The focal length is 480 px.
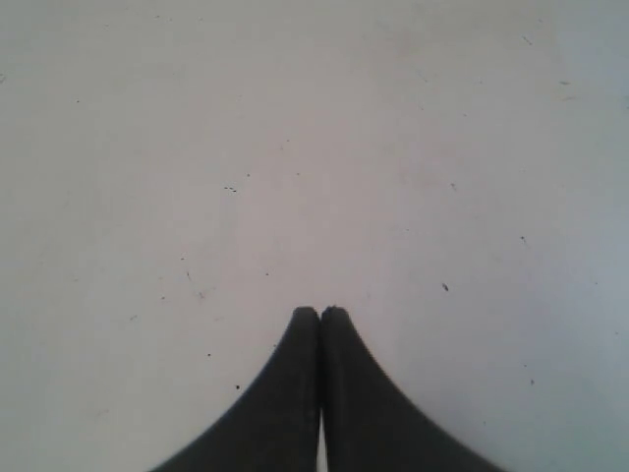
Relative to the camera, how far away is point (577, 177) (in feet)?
0.999

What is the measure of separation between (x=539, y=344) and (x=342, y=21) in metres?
0.335

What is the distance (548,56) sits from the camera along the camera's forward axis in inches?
15.48

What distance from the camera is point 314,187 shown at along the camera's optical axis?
1.014 feet

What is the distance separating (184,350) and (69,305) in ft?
0.239

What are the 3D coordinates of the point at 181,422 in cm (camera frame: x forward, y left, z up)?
(21.9, 5.9, -9.3)

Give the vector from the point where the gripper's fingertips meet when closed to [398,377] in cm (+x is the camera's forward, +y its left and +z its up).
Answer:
(10.8, -3.8, -4.4)

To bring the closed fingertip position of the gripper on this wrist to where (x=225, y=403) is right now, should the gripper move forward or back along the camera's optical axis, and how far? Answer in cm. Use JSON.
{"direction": "forward", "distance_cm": 10.3}

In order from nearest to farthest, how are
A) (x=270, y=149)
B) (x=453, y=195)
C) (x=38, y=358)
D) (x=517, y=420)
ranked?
1. (x=517, y=420)
2. (x=38, y=358)
3. (x=453, y=195)
4. (x=270, y=149)

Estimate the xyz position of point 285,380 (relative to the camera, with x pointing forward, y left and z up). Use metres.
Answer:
(0.083, 0.005, -0.028)

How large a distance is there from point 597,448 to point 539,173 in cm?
16.3

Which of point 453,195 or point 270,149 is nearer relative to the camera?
point 453,195

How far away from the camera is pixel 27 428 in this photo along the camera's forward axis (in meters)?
0.222

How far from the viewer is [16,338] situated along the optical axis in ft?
0.824

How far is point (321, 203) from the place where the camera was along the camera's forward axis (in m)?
0.300

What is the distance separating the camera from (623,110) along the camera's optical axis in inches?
13.54

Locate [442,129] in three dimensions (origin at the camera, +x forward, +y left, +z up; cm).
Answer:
(34.0, -9.1, 6.0)

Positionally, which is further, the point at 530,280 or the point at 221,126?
the point at 221,126

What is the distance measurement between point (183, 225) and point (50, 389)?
10.8 cm

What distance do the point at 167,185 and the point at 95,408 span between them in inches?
5.60

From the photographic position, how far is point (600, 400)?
0.720 feet

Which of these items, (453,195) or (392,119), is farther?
(392,119)

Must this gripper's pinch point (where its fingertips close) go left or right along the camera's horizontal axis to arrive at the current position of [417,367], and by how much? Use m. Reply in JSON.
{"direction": "right", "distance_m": 0.048}

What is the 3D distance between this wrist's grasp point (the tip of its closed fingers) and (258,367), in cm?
12.4

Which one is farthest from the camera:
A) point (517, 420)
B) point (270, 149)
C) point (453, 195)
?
point (270, 149)

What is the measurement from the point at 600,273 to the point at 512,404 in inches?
3.62

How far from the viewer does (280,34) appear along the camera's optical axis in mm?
442
